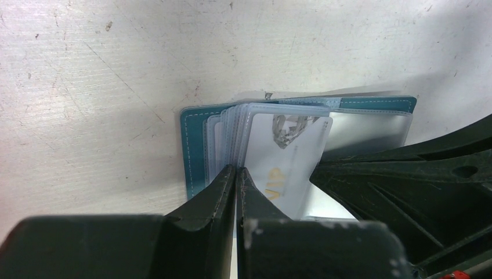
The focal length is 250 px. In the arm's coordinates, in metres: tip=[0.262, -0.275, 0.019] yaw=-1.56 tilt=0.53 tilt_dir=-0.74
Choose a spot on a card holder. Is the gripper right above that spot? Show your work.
Card holder: at (194, 137)
Where the gripper would land: (229, 159)
Error right in the picture ≈ -0.021 m
Error up in the picture ≈ 0.020 m
Picture right, in the arm's axes = (cos(yaw), sin(yaw)) = (cos(-1.56), sin(-1.56)) = (0.011, -1.000)
Picture up, in the arm's axes = (-sin(yaw), cos(yaw)) = (1.000, 0.011)
Move = error right * picture right + error up * picture up = -0.021 * (0.011, -1.000) + 0.020 * (1.000, 0.011) = (0.020, 0.021) m
New position = tip + move = (0.262, -0.275) + (0.020, 0.021) = (0.282, -0.254) m
Distance to move = sqrt(0.020^2 + 0.021^2) = 0.029 m
Lined up (within 0.02 m)? 0.029 >= 0.02, so no
